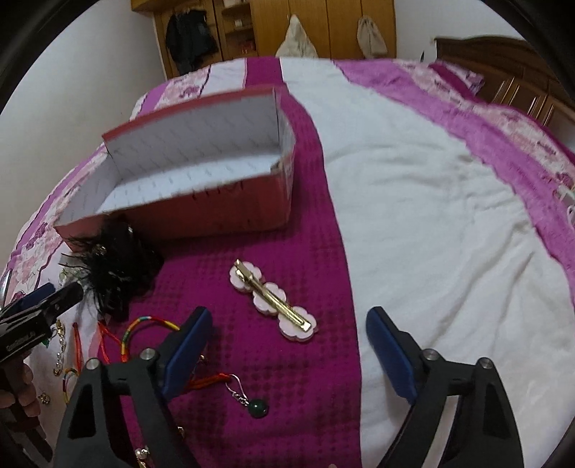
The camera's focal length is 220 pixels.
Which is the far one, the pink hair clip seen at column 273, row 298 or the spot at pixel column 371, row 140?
spot at pixel column 371, row 140
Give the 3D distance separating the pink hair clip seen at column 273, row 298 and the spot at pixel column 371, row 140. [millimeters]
246
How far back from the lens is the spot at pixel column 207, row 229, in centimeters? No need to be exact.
16
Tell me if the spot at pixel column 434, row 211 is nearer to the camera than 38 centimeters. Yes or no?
Yes.
